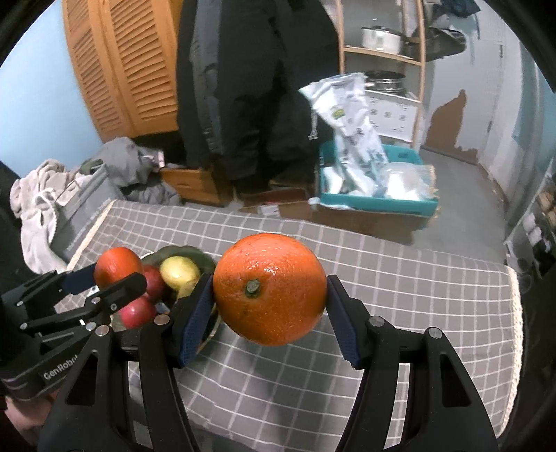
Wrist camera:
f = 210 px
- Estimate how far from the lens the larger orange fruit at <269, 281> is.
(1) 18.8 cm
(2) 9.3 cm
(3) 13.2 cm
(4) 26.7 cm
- (2)
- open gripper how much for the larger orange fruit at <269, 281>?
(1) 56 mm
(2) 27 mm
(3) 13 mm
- (1)
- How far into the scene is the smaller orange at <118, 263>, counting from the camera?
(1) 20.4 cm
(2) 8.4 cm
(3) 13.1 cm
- (3)
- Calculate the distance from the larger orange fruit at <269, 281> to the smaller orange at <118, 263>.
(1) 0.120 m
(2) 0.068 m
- (1)
